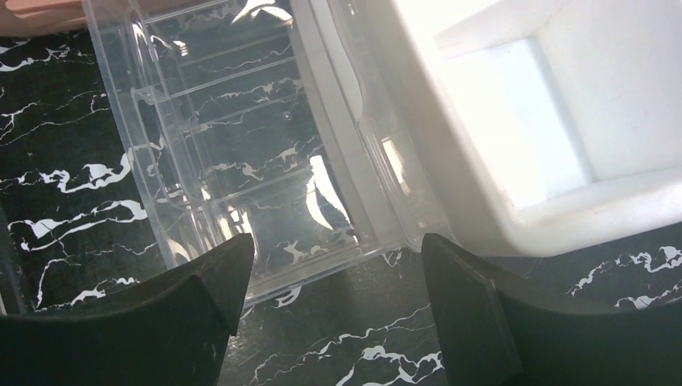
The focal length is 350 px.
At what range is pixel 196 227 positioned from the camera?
303 millimetres

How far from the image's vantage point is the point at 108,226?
295 millimetres

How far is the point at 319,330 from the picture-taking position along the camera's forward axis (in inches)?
11.91

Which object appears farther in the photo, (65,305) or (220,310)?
(65,305)

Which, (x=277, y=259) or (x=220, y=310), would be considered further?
(x=277, y=259)

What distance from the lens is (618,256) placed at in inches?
13.50

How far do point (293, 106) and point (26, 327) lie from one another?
0.301m

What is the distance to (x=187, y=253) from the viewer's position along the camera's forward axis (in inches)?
11.77

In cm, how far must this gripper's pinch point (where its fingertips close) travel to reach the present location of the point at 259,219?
17.5

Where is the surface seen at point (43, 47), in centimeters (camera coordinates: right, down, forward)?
(-26.7, -13.4, 30.9)

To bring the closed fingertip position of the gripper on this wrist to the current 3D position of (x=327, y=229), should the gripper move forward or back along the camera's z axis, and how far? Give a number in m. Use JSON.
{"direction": "forward", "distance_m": 0.165}

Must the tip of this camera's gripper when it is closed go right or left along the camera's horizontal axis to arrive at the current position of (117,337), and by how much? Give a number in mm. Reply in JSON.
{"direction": "left", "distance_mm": 37}

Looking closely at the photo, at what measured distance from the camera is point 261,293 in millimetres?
301

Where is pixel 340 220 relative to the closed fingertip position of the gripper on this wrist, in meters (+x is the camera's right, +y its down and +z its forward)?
(0.001, 0.003, 0.168)

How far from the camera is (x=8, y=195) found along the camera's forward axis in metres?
0.290

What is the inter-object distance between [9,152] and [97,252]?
11.5 centimetres

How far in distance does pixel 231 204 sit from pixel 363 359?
0.584 feet

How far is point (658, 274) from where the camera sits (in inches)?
13.57

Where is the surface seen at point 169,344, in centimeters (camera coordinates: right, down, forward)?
(-3.9, 3.3, 7.7)

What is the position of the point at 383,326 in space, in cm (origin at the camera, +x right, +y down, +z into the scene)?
(3.7, 11.5, 30.9)

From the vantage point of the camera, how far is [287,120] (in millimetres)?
324

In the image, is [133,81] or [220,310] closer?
[220,310]

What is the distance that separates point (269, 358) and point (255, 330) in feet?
0.086

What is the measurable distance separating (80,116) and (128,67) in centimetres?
6.0

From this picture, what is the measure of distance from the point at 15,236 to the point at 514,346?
374mm
